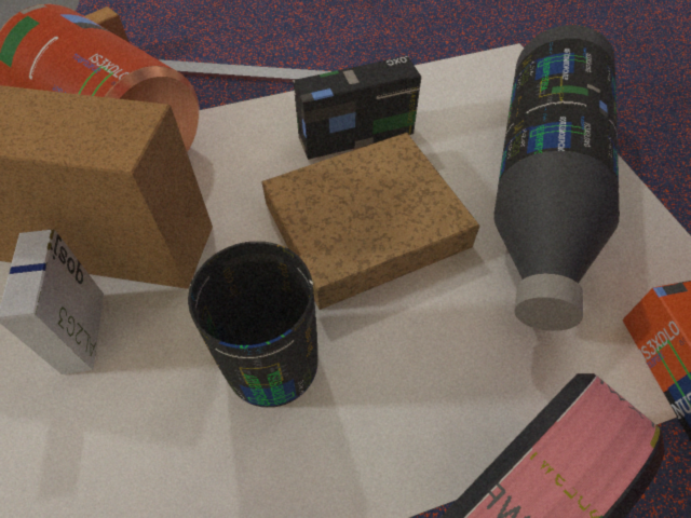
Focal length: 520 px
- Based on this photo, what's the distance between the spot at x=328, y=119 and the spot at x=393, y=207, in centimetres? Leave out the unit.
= 7.5
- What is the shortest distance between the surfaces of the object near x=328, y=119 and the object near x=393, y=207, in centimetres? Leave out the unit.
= 1.8
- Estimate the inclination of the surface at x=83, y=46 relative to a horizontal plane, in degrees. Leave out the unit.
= 0
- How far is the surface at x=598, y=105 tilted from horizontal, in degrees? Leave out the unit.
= 23
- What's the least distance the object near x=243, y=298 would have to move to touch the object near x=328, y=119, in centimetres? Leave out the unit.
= 11.9
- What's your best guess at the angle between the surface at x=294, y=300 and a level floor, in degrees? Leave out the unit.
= 89
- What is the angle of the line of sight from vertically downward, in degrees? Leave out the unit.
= 34
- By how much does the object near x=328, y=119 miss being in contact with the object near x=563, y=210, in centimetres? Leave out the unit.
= 5.7
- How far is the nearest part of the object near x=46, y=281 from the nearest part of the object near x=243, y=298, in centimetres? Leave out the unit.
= 6.5
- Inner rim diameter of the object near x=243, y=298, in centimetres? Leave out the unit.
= 4.7
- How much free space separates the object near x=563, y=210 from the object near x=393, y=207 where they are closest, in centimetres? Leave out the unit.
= 0.8
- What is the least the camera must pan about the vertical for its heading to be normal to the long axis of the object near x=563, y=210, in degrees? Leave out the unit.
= 74
